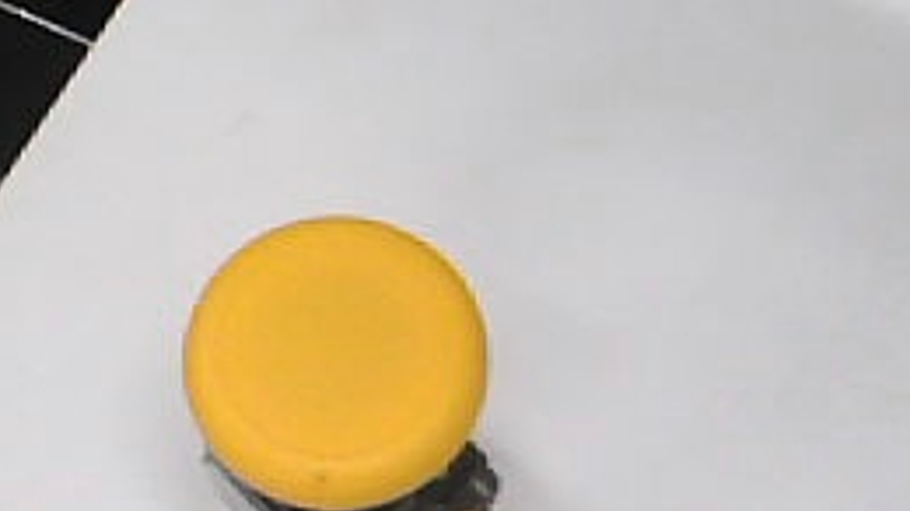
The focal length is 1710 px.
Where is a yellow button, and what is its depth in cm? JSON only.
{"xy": [337, 341], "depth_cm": 21.1}
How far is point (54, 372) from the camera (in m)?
0.290
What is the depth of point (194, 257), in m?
0.298
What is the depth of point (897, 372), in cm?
28.4
